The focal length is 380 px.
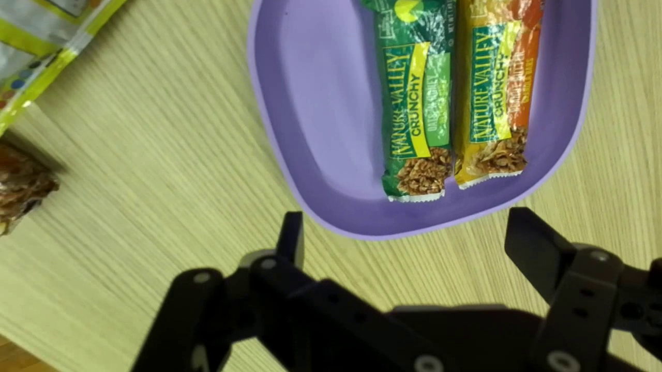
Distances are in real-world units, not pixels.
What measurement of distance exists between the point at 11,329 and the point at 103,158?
0.172 metres

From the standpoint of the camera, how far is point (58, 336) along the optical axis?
0.300 metres

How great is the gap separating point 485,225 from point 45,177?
304 mm

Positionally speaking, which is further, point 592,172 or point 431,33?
point 592,172

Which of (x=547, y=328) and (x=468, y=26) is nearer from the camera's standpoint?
(x=547, y=328)

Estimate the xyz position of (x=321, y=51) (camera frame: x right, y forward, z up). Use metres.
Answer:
(-0.007, 0.221, 0.079)

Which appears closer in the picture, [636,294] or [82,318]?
[636,294]

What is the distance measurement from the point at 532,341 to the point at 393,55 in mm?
159

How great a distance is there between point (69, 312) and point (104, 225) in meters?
0.089

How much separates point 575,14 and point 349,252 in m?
0.210

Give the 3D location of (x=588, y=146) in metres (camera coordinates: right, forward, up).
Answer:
(0.184, 0.274, 0.029)

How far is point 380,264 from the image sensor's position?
0.307m

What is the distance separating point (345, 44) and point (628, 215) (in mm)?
273

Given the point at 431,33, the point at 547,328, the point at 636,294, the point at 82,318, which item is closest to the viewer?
the point at 547,328

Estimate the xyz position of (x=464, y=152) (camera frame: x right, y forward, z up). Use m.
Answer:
(0.081, 0.234, 0.021)

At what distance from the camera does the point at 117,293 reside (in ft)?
0.949

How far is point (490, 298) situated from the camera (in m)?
0.342

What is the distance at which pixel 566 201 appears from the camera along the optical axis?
29.7 centimetres

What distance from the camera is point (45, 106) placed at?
8.60 inches

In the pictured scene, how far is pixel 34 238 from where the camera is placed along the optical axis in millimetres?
258

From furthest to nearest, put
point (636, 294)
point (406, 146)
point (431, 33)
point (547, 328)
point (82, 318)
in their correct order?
point (82, 318) > point (406, 146) > point (431, 33) > point (636, 294) > point (547, 328)

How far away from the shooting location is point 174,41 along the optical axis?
21.0cm

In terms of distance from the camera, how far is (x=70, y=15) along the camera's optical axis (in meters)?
0.187
